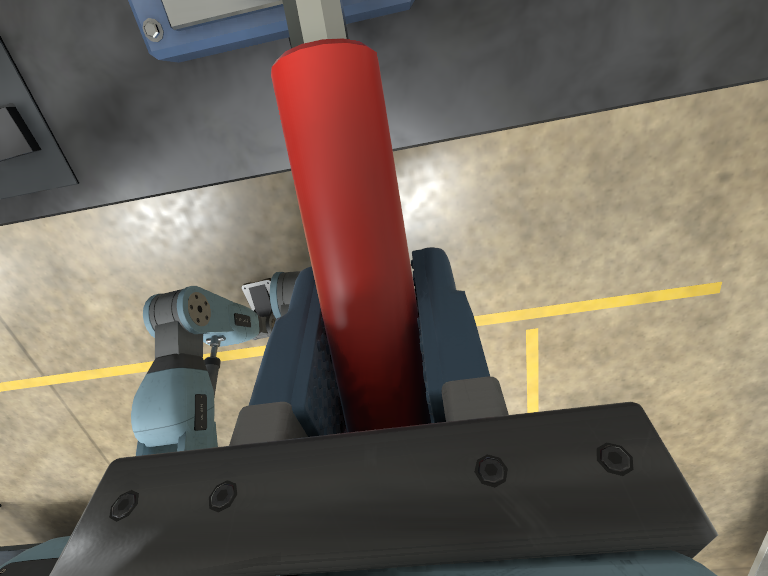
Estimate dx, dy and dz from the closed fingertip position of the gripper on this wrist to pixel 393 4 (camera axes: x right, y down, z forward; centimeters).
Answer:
(0.9, -24.1, 18.7)

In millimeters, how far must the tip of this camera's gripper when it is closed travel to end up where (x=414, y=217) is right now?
1267

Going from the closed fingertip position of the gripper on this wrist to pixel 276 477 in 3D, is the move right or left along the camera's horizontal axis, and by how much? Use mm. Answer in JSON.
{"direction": "left", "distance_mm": 17}

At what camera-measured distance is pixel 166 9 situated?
0.31m

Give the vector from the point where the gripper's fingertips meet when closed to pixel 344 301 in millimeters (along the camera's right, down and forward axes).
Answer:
(-8, -1, -39)

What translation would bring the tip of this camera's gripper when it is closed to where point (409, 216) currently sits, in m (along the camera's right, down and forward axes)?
(0.092, -0.260, 1.235)

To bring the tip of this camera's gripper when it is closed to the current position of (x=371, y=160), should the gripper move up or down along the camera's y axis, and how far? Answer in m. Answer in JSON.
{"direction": "up", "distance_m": 0.033}

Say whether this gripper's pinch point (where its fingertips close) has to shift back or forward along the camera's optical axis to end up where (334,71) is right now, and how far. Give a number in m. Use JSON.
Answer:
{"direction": "back", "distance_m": 0.051}

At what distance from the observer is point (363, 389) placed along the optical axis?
0.10m

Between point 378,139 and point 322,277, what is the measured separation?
35mm

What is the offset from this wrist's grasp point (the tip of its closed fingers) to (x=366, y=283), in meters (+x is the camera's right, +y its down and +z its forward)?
(-0.003, -0.005, -0.041)

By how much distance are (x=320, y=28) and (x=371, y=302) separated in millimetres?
62

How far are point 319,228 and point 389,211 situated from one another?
17mm

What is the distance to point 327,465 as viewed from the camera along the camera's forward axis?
63 mm

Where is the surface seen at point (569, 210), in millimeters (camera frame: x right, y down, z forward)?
(651, -272, 1340)

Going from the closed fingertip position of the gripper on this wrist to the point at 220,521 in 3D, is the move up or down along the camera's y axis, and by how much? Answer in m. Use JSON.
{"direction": "down", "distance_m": 0.032}

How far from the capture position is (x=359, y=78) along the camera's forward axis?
8.3 cm

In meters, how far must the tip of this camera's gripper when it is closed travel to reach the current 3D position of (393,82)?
0.33

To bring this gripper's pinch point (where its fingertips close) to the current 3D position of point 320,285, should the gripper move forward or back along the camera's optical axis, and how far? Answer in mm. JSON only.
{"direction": "back", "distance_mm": 36}

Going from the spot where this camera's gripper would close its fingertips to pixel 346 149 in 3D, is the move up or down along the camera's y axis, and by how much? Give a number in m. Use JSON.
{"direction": "up", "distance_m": 0.035}
